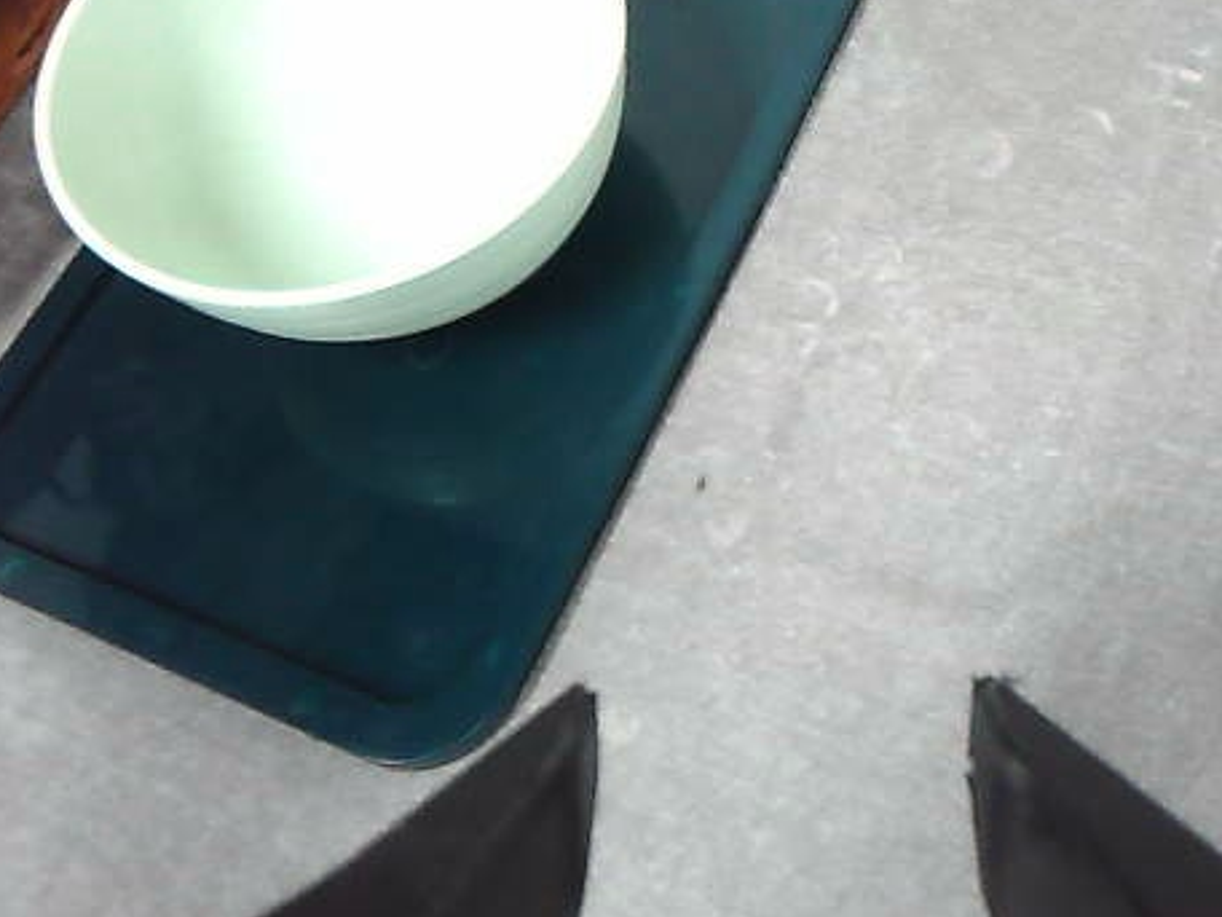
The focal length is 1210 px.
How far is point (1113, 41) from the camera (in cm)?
33.5
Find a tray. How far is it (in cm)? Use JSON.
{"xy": [341, 534], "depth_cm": 29.0}
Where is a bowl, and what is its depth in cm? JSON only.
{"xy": [330, 92], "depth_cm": 31.9}
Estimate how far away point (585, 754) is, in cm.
11.3
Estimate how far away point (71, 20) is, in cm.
26.9
